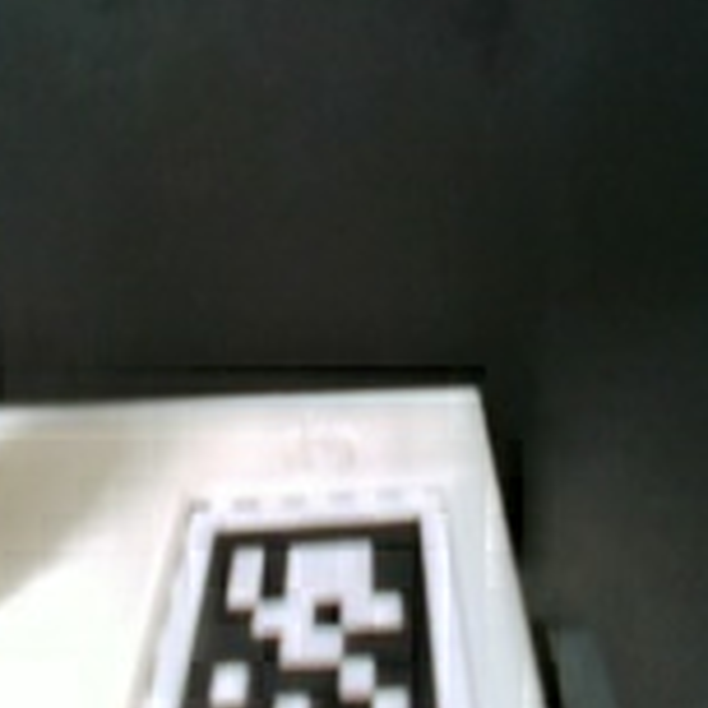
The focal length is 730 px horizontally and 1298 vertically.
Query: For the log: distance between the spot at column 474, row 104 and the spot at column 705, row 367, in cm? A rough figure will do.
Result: 4 cm
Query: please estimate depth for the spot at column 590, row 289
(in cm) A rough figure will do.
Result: 9 cm
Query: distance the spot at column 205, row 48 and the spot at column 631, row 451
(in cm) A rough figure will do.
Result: 6 cm
